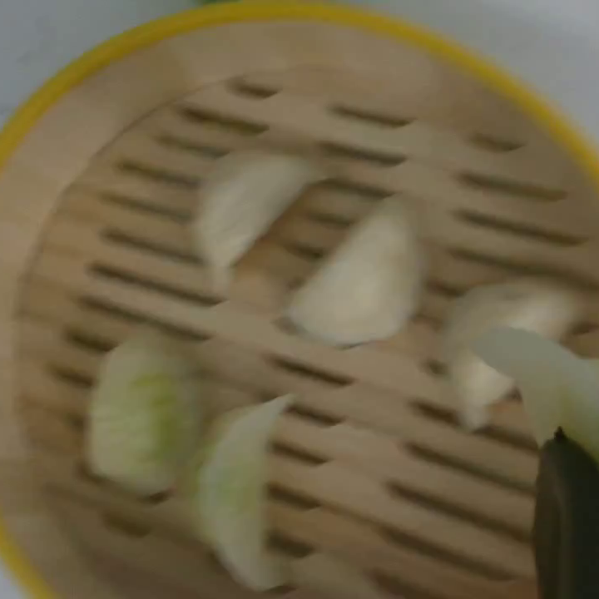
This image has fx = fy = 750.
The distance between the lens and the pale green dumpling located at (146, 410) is 0.23 m.
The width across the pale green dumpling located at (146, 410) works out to 0.04 m.
